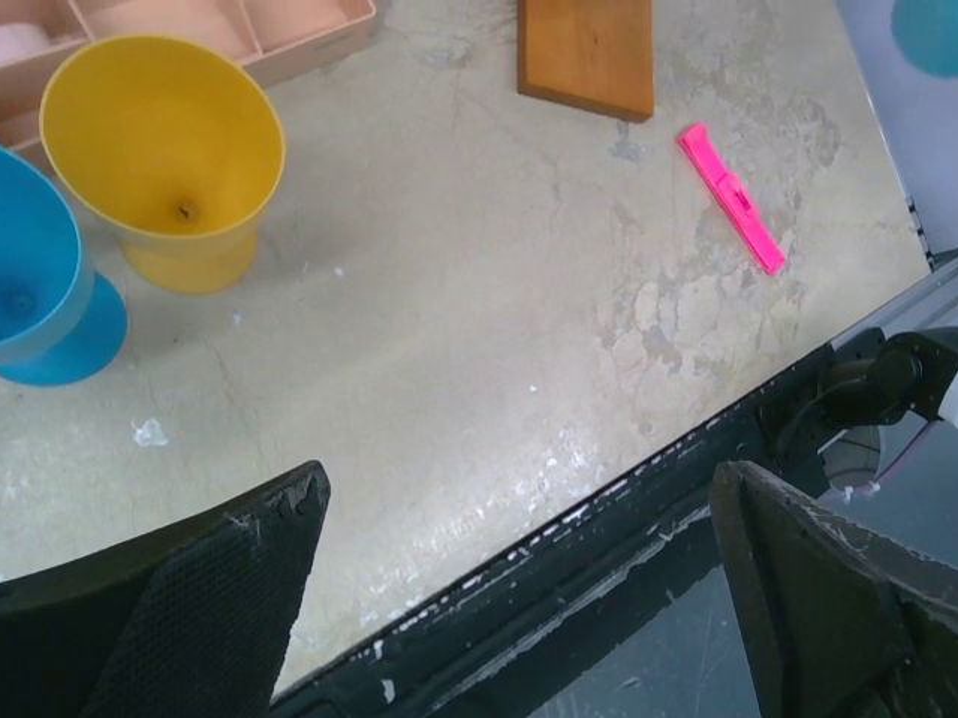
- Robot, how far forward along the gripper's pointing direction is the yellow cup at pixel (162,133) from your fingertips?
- 20.6 cm or so.
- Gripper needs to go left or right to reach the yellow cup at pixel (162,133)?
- My answer: left.
